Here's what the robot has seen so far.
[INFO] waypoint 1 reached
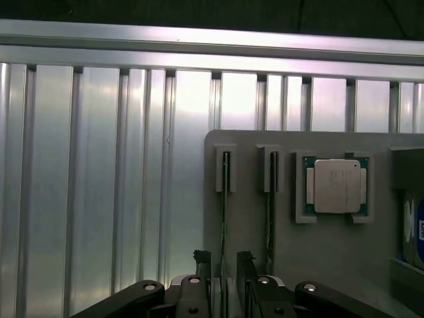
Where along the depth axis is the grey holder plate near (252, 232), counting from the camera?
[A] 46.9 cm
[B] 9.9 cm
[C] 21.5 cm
C
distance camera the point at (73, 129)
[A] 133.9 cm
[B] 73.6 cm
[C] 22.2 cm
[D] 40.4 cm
C
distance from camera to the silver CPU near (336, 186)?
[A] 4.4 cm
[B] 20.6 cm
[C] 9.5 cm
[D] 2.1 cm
B
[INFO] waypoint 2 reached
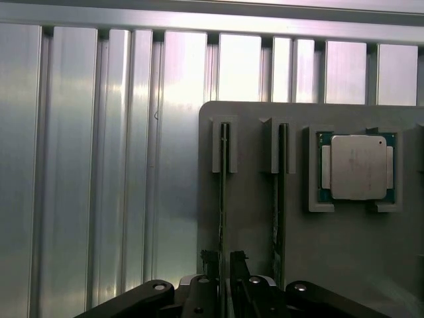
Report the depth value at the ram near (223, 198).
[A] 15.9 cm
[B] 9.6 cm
A
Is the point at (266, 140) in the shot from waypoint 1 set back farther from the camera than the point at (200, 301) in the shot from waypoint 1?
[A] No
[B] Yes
B
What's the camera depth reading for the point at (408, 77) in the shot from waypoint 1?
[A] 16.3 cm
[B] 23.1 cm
B
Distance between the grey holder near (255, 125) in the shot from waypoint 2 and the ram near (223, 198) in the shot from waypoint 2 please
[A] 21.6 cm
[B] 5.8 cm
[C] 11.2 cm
B
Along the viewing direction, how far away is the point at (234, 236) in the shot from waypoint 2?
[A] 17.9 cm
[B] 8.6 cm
A
